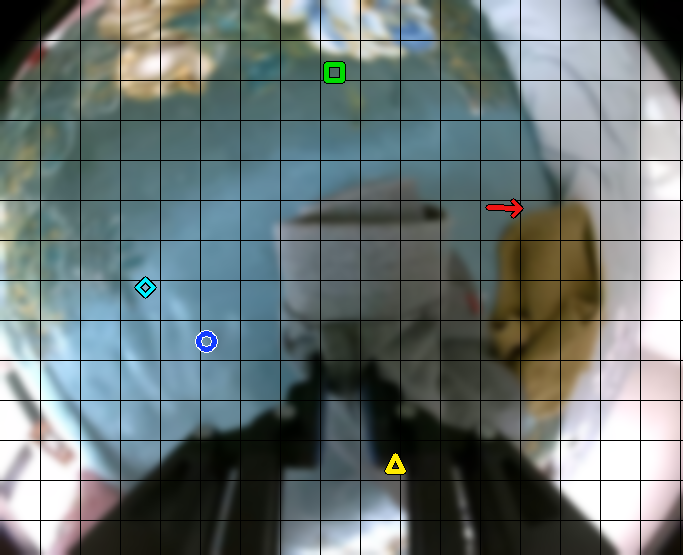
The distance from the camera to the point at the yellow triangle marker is 61 mm.
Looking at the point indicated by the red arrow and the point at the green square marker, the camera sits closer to the point at the green square marker.
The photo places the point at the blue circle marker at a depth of 151 mm.
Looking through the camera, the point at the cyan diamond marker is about 133 mm away.
